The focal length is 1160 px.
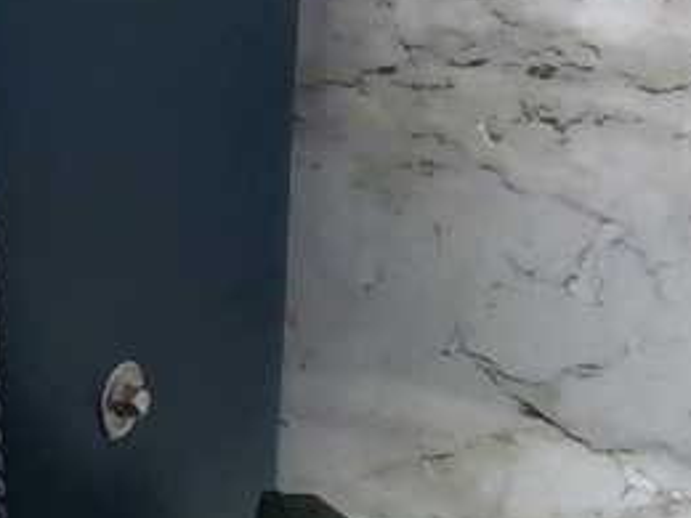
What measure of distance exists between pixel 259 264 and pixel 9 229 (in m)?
0.06

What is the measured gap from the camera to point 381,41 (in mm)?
160

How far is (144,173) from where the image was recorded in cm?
12.3

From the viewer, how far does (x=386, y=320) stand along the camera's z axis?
0.17 metres

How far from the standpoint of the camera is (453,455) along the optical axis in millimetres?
182

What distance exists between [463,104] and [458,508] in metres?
0.06

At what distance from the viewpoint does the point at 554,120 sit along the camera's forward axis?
160mm

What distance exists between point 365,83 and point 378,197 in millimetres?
16

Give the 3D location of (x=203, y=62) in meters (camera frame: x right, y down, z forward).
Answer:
(-0.016, -0.022, 0.131)

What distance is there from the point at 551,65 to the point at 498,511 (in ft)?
0.23

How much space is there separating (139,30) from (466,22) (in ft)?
0.18

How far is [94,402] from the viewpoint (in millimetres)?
121

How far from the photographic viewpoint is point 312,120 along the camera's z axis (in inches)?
6.53

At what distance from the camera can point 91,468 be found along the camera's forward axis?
0.400 feet

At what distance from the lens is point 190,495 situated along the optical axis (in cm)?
14.7

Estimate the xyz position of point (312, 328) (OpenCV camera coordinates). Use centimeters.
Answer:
(-0.6, 1.1, 17.8)

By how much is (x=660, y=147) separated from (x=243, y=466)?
68mm

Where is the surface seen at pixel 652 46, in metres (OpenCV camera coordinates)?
(0.036, -0.025, 0.155)
